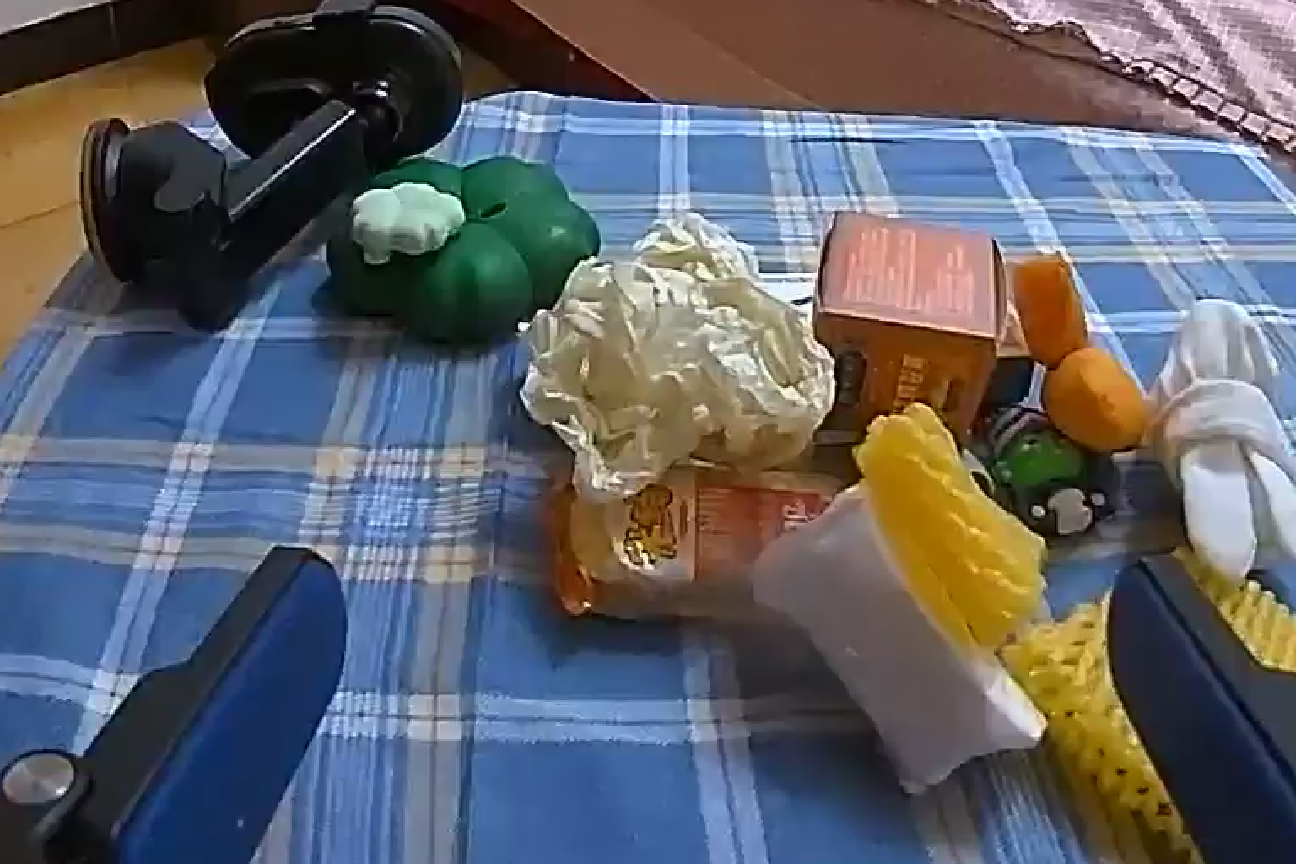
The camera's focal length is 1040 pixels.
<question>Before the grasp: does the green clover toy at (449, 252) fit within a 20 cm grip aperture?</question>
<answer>yep</answer>
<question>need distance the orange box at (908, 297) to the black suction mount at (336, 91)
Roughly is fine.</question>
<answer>26 cm</answer>
